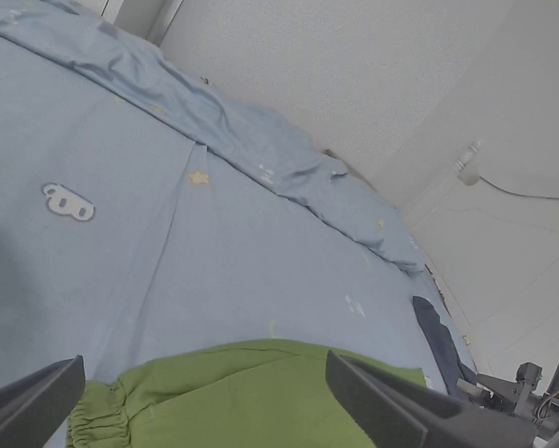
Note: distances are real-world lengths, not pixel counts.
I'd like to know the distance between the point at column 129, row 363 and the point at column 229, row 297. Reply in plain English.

The 3D distance between the point at column 129, row 363 and the point at column 229, row 297 comes to 0.116 meters.

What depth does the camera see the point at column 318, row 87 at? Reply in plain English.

From the viewpoint of this photo, the point at column 318, row 87 is 1.415 meters away.

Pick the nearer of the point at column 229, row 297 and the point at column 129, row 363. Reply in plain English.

Comparing how far the point at column 229, row 297 and the point at column 129, row 363 are from the camera, the nearer is the point at column 129, row 363.

